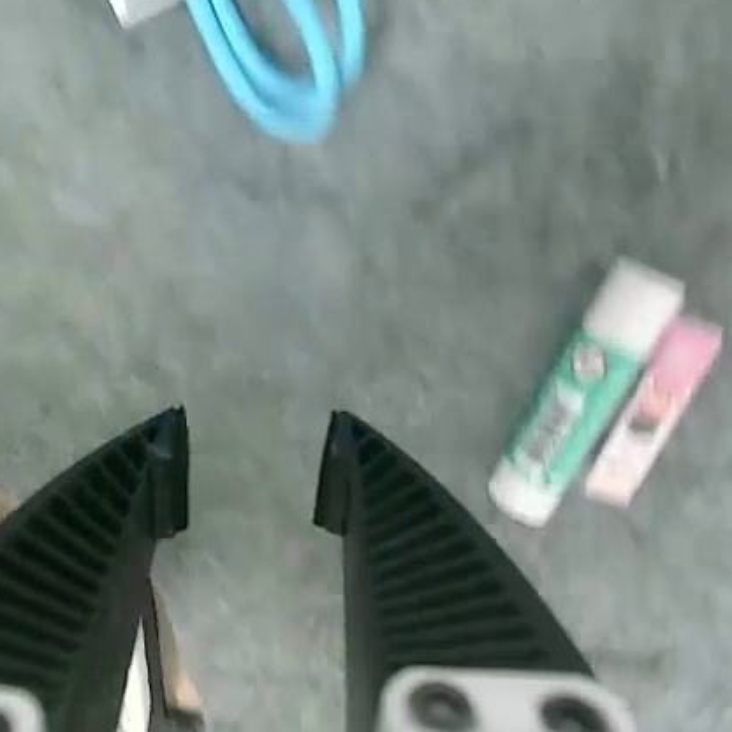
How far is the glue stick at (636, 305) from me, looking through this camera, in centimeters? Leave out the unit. 22.1
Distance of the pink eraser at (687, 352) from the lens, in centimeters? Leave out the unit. 22.6
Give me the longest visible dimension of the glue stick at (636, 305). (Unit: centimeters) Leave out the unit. 8.3
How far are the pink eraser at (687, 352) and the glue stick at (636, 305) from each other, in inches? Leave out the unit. 0.9
